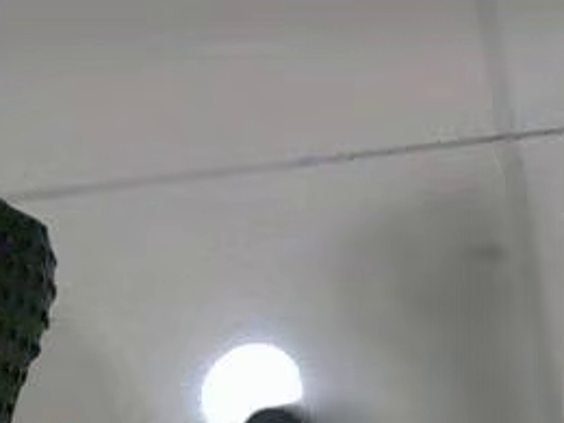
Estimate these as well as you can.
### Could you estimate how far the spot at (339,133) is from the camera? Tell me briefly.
From the viewpoint of this photo, the spot at (339,133) is 0.676 m away.

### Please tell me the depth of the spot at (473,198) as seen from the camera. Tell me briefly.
The spot at (473,198) lies at roughly 0.659 m from the camera.

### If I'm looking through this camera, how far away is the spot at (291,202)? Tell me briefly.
The spot at (291,202) has a depth from the camera of 0.669 m.

